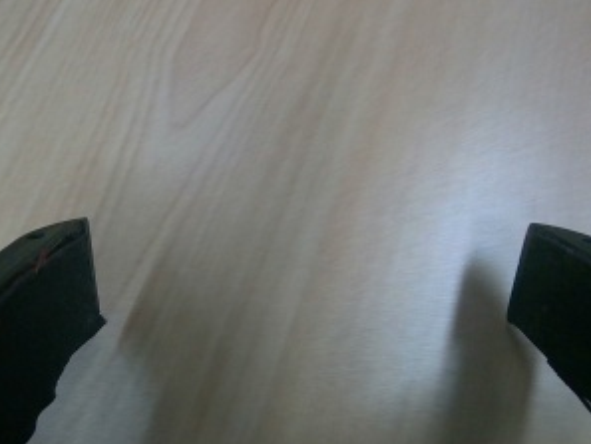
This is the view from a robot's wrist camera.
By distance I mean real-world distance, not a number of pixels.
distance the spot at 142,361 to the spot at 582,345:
8.9 cm
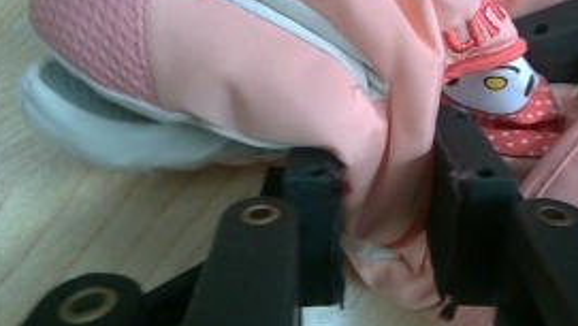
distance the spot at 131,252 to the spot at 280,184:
4.5 cm
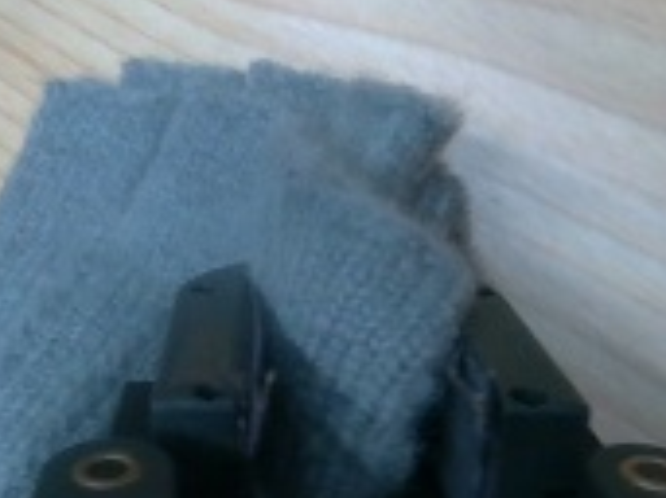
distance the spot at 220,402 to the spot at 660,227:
7.1 cm
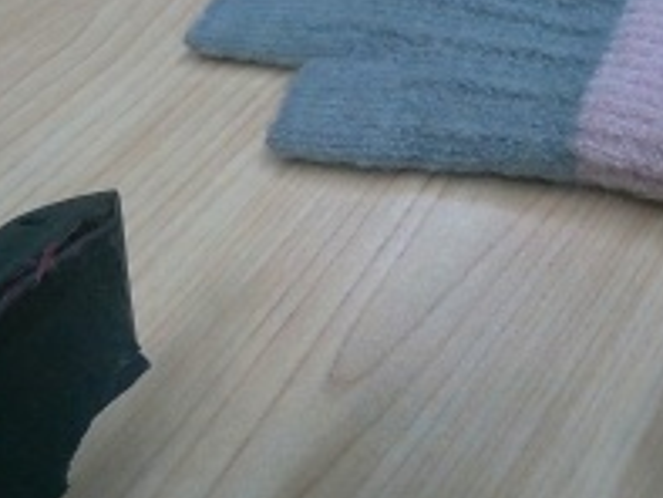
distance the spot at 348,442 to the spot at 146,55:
12.2 cm
